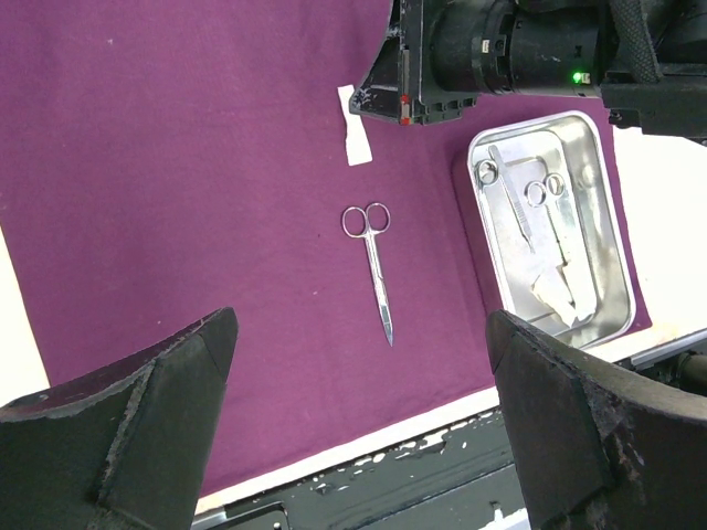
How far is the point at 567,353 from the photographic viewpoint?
101 mm

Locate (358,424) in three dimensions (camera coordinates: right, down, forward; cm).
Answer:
(-0.1, 15.3, 41.4)

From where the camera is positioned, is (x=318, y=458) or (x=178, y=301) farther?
(x=318, y=458)

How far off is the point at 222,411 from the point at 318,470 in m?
0.108

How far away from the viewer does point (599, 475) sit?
0.078m

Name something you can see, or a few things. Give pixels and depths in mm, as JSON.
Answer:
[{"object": "scissors", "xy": [376, 265], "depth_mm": 417}, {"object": "tray", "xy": [610, 210], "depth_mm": 455}]

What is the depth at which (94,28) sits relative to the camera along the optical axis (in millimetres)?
344

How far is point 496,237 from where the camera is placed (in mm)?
456

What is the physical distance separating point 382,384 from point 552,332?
20.5cm

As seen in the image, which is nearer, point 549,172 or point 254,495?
point 254,495

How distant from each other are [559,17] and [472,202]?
20.3 cm

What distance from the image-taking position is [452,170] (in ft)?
1.444

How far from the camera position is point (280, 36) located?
1.271 ft

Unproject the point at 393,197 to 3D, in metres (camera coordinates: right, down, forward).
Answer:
(0.034, -0.067, 0.422)

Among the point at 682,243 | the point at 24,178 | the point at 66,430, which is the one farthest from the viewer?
the point at 682,243

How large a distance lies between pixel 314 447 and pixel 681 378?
1.476 feet

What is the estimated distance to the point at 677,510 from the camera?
63 mm

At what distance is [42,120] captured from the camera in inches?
13.12
